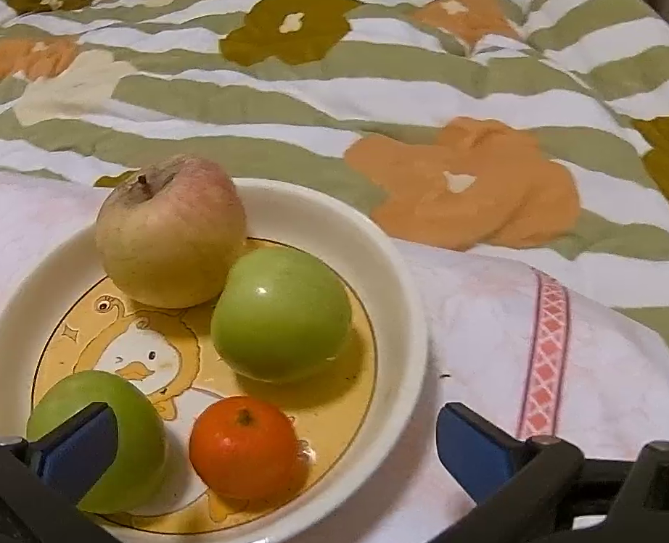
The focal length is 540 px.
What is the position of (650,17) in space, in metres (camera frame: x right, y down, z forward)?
(0.559, -0.435, 0.745)

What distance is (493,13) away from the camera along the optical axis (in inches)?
36.88

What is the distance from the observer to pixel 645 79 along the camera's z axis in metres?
0.72

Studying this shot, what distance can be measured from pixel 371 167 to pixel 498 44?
422 mm

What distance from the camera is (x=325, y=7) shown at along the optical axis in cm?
85.4

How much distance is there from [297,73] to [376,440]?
702mm

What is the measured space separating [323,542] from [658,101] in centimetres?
80.8

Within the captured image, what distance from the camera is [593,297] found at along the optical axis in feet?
1.57

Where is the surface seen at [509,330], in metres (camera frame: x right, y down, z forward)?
(0.081, 0.027, 0.241)

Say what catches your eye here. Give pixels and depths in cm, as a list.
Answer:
- yellow-red apple [170, 230]: 21.4 cm
- flowered quilt [482, 75]: 70.6 cm
- cream plate [400, 299]: 22.2 cm
- small mandarin [243, 451]: 17.3 cm

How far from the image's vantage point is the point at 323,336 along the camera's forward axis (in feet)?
0.65

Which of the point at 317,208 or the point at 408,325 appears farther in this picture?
the point at 317,208

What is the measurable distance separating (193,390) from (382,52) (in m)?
0.65

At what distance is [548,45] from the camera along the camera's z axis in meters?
0.86

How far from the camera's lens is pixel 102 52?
0.93 m

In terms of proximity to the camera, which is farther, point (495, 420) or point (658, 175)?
point (658, 175)

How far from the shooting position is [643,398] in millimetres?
201

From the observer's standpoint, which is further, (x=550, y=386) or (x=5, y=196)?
(x=5, y=196)
